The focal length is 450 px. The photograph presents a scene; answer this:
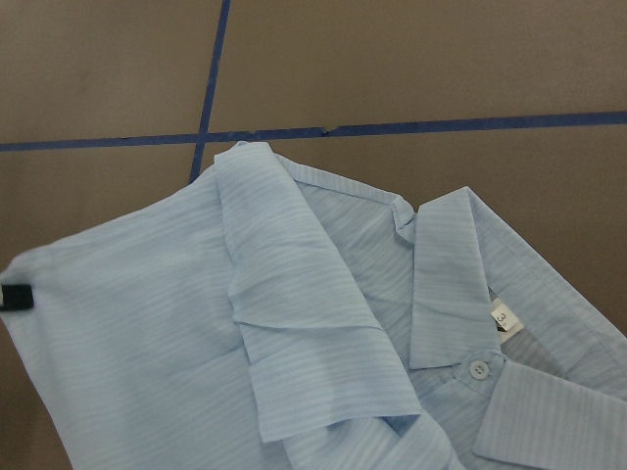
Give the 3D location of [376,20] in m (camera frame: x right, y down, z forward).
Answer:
(0.056, -0.193, 0.409)

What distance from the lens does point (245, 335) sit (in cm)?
32.9

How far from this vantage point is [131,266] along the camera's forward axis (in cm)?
40.2

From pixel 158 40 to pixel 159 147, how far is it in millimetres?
135

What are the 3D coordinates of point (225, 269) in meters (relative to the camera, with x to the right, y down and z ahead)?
(-0.074, 0.030, 0.375)

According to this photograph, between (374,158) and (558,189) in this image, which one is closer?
(558,189)

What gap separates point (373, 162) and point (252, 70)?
166 mm

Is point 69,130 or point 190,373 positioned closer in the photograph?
point 190,373

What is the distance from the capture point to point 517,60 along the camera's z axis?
35.8 cm

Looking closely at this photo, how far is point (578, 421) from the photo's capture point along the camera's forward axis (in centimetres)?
27.0

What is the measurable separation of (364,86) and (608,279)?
23.7 cm

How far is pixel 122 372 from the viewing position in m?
0.374

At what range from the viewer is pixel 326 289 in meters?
0.309

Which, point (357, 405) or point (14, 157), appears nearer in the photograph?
point (357, 405)

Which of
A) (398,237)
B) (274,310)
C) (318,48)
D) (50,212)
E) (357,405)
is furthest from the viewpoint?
(50,212)

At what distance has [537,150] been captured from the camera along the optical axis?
0.334 metres

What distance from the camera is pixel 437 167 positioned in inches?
13.87

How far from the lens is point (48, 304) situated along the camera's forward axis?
41.7cm

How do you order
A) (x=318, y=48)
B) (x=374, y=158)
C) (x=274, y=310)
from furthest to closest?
(x=318, y=48), (x=374, y=158), (x=274, y=310)

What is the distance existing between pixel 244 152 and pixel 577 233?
25.5 centimetres

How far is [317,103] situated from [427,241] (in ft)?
0.538

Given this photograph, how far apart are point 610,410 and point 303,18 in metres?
0.404

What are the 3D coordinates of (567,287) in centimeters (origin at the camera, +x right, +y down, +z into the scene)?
(16.6, 3.5, 29.7)
